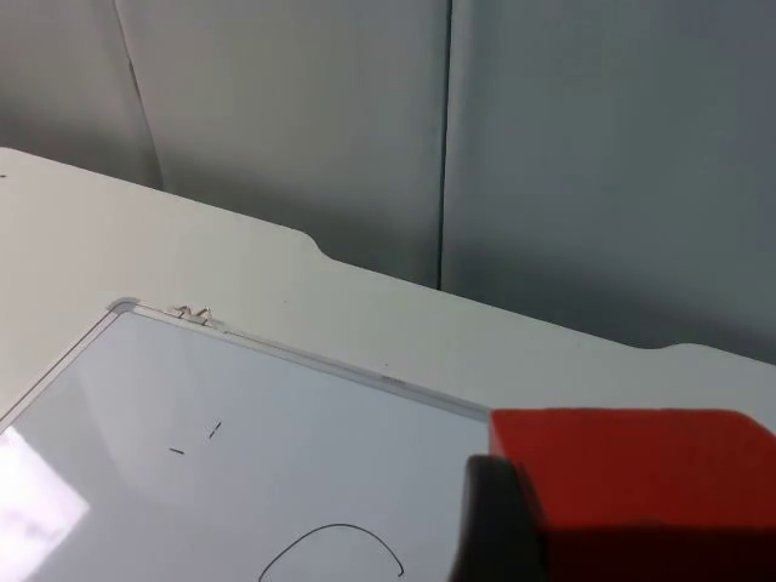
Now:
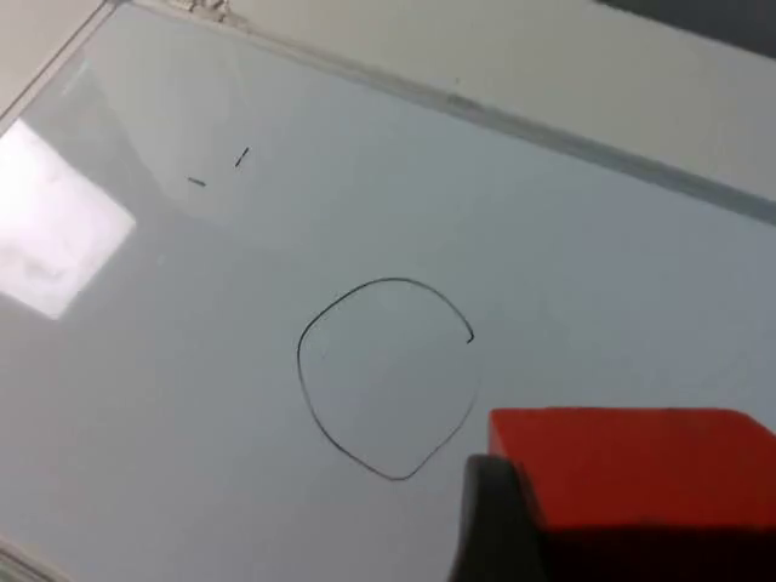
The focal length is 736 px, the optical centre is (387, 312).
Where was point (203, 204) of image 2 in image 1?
[179, 468]
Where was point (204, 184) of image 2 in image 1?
[182, 453]
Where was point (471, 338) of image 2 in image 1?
[401, 572]
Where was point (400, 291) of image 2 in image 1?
[342, 535]
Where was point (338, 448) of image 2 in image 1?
out of view
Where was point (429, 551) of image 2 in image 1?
out of view
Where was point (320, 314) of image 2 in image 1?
[275, 557]
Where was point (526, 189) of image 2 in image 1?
[443, 448]
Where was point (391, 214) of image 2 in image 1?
[334, 470]
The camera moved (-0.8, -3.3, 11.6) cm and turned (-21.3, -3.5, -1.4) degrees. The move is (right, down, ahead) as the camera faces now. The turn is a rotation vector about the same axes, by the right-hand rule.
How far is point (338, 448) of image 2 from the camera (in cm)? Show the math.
In image 1: out of view, so can't triangulate
Depth by eye ~ 40.5 cm
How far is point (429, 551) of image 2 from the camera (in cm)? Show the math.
In image 1: out of view, so can't triangulate
Depth by eye ~ 38.1 cm
